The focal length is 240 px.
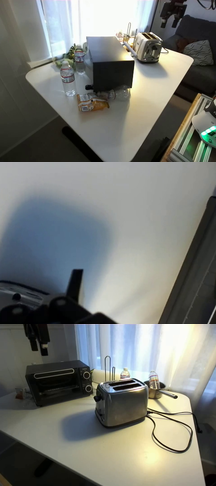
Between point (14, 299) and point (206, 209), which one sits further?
point (206, 209)

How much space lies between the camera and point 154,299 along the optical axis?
0.509 metres

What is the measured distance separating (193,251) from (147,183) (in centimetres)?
15.7

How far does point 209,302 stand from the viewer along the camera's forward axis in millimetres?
393

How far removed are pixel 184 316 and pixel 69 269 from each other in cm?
23.4

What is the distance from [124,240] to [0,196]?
24.2cm

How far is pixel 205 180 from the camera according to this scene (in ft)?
1.501

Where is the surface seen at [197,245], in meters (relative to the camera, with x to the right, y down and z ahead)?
(0.170, 0.004, 0.466)

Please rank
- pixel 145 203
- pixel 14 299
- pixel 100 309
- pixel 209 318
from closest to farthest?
1. pixel 209 318
2. pixel 14 299
3. pixel 145 203
4. pixel 100 309

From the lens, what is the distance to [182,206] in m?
0.467

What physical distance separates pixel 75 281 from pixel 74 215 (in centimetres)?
33.1

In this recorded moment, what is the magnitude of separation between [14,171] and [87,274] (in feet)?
0.762

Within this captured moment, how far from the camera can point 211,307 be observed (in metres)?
0.385

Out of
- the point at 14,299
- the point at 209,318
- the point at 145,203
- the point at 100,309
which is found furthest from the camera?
the point at 100,309

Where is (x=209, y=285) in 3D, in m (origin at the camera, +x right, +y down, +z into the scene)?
(0.168, 0.070, 0.403)

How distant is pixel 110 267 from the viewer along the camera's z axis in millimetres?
487

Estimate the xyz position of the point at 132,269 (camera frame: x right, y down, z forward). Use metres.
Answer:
(0.049, 0.054, 0.491)

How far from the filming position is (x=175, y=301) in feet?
1.572

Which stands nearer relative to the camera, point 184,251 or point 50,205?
point 50,205

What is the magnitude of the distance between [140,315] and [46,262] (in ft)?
0.744

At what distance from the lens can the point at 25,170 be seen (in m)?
0.435

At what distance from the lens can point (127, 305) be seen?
510 mm

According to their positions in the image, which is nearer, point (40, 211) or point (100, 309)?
point (40, 211)
